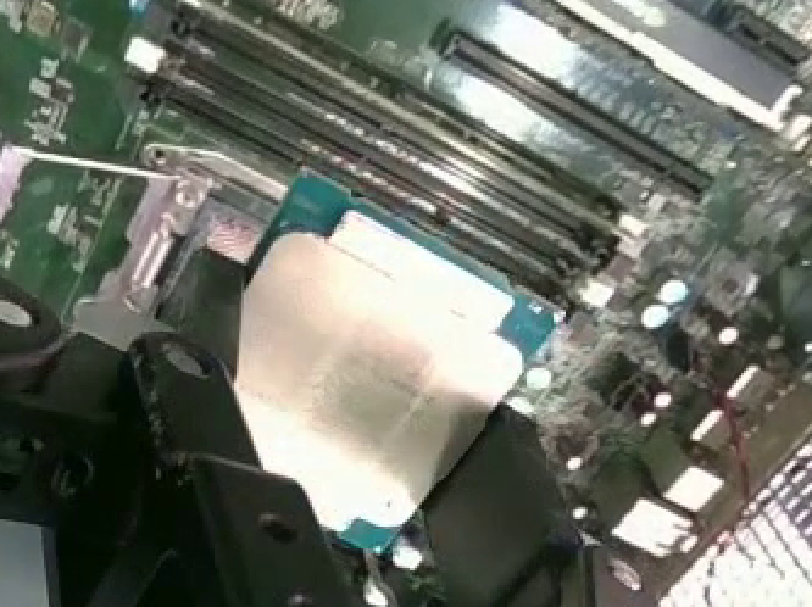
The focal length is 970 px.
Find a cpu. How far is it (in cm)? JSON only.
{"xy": [366, 381], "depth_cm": 14.5}
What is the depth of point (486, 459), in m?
0.147
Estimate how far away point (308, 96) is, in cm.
27.5
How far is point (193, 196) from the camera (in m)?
0.287
